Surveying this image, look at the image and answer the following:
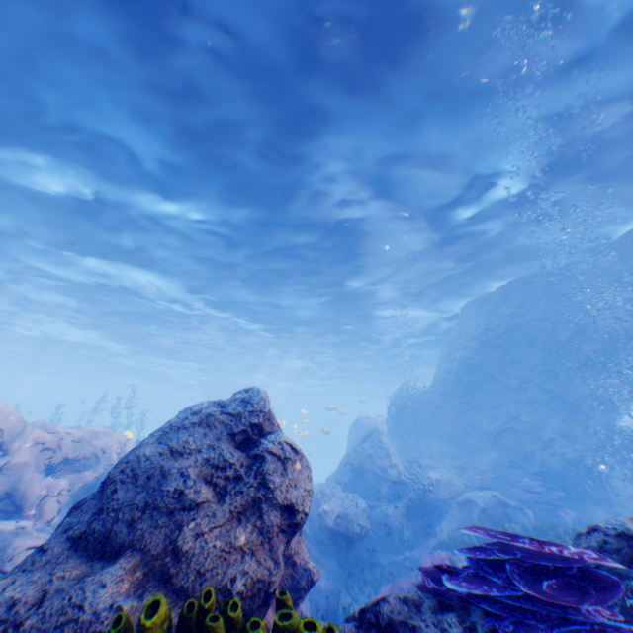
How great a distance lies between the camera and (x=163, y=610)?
182 centimetres

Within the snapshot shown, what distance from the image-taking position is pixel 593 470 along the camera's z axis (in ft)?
43.1

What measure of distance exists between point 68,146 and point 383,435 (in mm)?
17400

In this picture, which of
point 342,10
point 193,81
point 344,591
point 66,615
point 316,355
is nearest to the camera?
point 66,615

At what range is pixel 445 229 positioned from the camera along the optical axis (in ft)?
43.7

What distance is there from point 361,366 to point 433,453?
60.5 feet

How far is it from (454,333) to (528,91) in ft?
43.4

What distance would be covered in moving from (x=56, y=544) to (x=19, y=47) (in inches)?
437

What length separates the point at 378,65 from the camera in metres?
7.74

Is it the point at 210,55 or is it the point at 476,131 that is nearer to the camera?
the point at 210,55

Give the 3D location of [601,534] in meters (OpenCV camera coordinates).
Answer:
(2.59, 1.98, 2.87)

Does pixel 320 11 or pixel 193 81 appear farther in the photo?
pixel 193 81

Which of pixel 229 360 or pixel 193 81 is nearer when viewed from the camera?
pixel 193 81

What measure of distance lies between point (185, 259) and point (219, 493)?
1528 centimetres

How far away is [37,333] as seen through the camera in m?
29.8

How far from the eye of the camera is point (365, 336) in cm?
2642

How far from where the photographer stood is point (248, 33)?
7.24 metres

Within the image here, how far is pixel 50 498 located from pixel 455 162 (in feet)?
47.7

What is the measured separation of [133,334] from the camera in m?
28.7

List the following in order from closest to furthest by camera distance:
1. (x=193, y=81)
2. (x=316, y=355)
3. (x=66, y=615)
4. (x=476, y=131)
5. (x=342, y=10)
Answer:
(x=66, y=615) → (x=342, y=10) → (x=193, y=81) → (x=476, y=131) → (x=316, y=355)

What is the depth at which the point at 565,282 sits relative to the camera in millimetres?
15320

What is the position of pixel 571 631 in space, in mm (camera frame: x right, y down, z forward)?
(1726, 2134, 2145)

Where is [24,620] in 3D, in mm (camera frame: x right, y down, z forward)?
(-1939, 2018, 2100)
